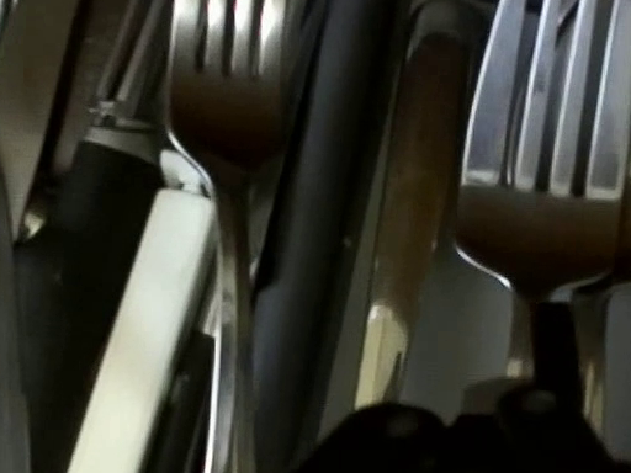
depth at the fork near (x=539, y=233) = 8.4in
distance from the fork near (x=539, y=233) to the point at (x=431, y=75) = 2.1in
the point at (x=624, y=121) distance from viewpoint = 8.4in
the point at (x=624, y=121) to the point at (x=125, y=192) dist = 4.7in
